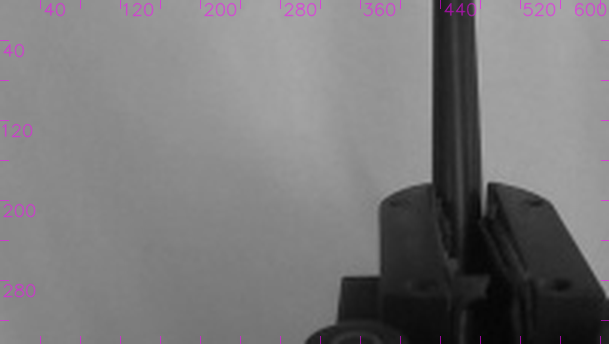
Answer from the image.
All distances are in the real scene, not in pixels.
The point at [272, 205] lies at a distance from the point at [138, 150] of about four centimetres.
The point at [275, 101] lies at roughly eighteen centimetres from the camera.
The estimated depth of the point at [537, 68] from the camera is seventeen centimetres.
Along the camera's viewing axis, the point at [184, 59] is nineteen centimetres out.
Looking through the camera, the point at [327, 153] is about seventeen centimetres away.
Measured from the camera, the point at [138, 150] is eighteen centimetres away.
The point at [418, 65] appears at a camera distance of seventeen centimetres.
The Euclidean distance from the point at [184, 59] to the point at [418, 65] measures six centimetres.
